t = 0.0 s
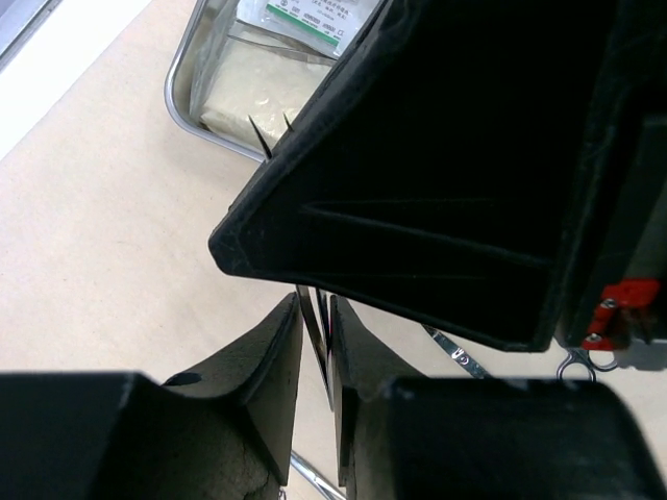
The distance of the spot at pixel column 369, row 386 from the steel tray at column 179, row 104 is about 0.271 metres.
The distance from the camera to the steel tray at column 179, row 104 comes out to 0.281 metres.
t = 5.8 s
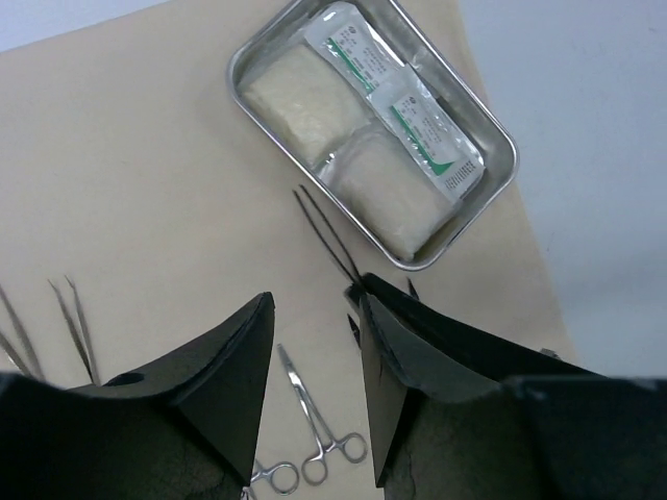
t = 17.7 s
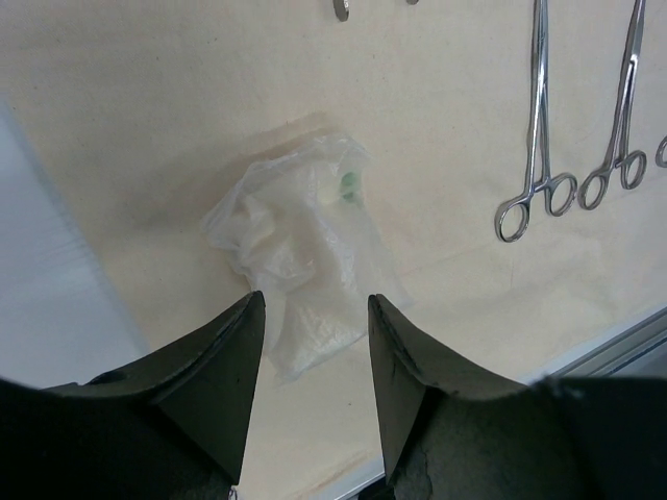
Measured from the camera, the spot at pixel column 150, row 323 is 0.206 metres away.
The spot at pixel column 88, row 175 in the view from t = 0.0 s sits 0.324 metres from the camera.
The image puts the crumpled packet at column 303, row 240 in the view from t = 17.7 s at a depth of 0.188 metres.
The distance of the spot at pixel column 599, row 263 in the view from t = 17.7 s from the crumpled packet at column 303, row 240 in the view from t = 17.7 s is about 0.280 metres.
